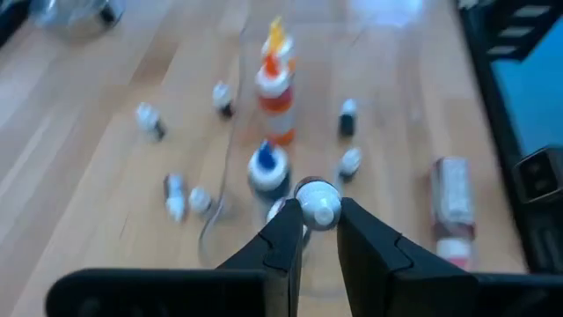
For the point at (371, 298) and the point at (132, 105), whose distance to the camera is larger?
[a] the point at (132, 105)
[b] the point at (371, 298)
Answer: [a]
For the point at (54, 163) and the point at (362, 45), whose distance to the camera is larger?
[a] the point at (362, 45)
[b] the point at (54, 163)
Answer: [a]
For the point at (225, 99) and the point at (170, 238), whose distance to the camera is larger?
[a] the point at (170, 238)
[b] the point at (225, 99)
Answer: [b]
Find the real distance, not the image one, between the point at (471, 148) and the point at (54, 163).
[a] 10.5 inches
[b] 36.6 inches
[c] 19.6 inches
Answer: [c]
Camera-to-point at (471, 148) range?
[a] 4.2 inches
[b] 13.0 inches
[c] 7.3 inches
Answer: [b]
